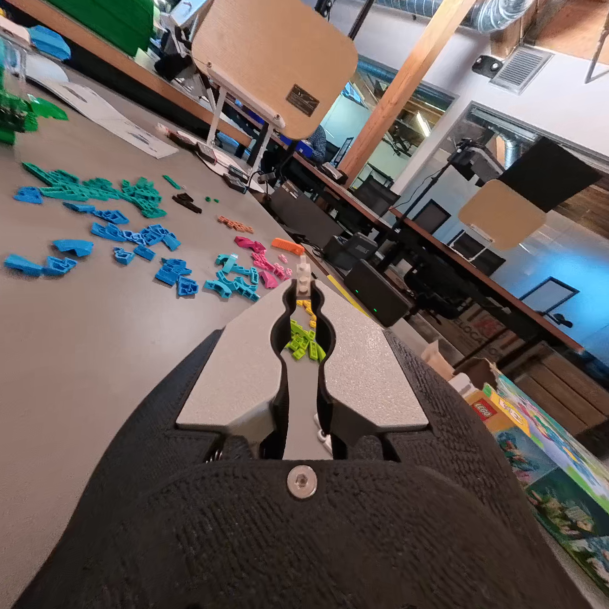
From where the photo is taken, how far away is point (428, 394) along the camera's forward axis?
0.072 m

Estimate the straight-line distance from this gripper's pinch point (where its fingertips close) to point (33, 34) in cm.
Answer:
40.1

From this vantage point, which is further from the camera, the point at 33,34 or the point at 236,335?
the point at 33,34

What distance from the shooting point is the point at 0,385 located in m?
0.115

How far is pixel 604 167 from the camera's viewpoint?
2.610 metres

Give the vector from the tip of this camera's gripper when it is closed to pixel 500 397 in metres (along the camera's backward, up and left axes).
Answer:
(-0.166, -0.130, -0.245)

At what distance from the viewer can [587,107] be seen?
2605mm

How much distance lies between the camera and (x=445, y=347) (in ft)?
10.630

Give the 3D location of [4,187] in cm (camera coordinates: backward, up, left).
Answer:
(-20.1, 9.2, 23.6)

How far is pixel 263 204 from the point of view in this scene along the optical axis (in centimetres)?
72.5

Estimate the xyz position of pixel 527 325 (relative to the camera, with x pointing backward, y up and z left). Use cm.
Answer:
(-128.8, -10.6, -112.3)

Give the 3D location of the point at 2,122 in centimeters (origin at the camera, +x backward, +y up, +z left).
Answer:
(-21.9, 15.6, 25.8)

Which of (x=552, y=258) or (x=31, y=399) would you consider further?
(x=552, y=258)

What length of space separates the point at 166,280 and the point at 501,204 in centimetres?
161.2

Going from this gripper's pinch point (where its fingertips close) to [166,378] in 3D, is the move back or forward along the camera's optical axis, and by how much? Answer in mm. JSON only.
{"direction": "back", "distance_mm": 76}

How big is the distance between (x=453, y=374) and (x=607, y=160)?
12.305 ft

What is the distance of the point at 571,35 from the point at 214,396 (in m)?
4.688

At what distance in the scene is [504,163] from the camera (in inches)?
136.54

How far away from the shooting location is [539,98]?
283.0 cm

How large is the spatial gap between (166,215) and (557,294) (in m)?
2.482

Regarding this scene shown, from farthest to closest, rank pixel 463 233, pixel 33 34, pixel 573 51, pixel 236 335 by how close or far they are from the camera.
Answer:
pixel 573 51
pixel 463 233
pixel 33 34
pixel 236 335

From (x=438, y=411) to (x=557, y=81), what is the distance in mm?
4479

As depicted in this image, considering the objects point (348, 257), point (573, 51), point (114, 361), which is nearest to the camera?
point (114, 361)

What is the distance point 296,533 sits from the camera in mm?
43

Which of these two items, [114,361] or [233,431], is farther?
[114,361]

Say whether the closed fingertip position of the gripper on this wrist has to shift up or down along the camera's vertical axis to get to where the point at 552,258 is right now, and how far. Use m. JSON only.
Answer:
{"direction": "up", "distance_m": 0.504}

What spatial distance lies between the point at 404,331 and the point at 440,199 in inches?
145.57
